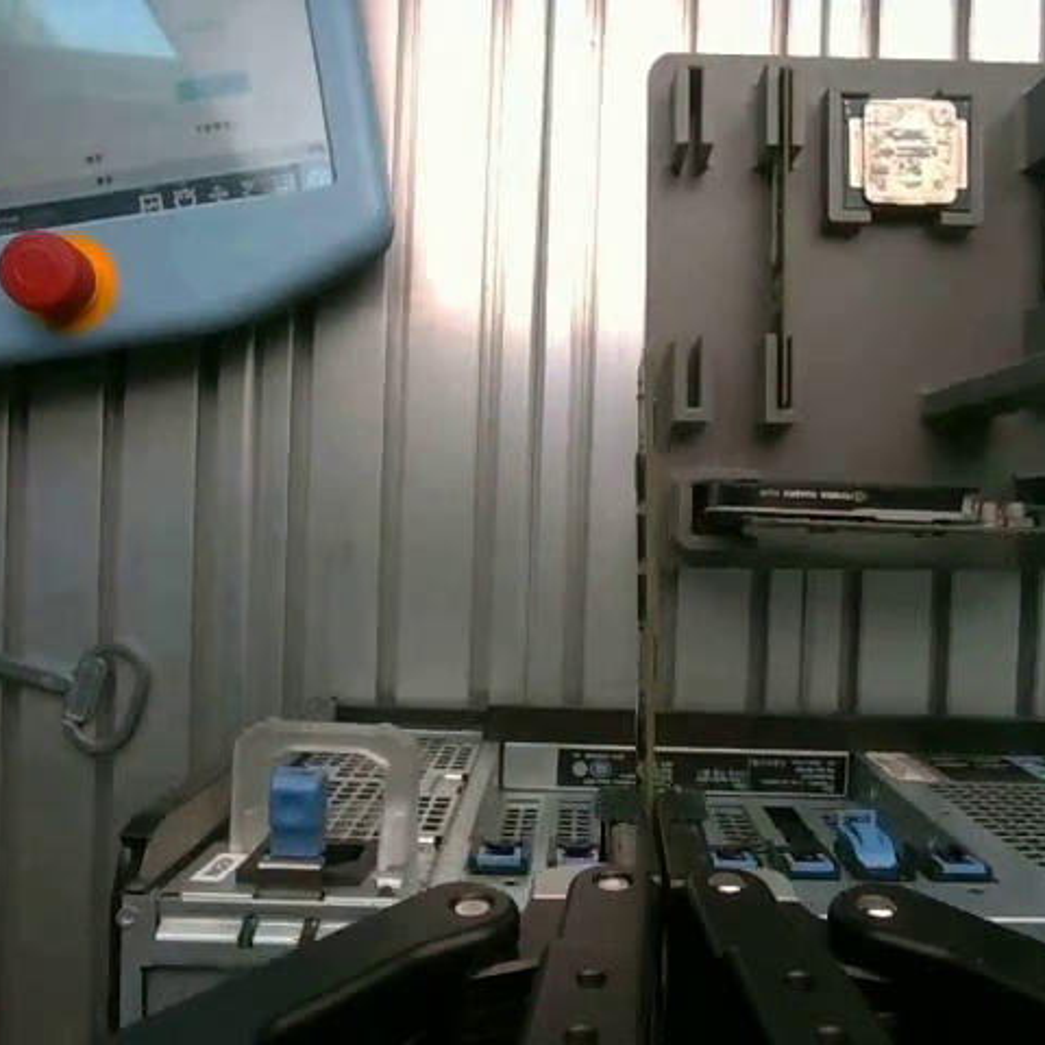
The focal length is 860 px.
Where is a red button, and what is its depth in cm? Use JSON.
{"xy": [46, 273], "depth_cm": 30.1}
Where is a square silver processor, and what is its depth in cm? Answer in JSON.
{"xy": [908, 142], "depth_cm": 34.8}
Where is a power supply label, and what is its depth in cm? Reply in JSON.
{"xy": [710, 771], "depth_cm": 35.1}
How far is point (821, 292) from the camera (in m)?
0.360
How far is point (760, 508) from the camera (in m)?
0.290
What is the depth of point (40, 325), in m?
0.318
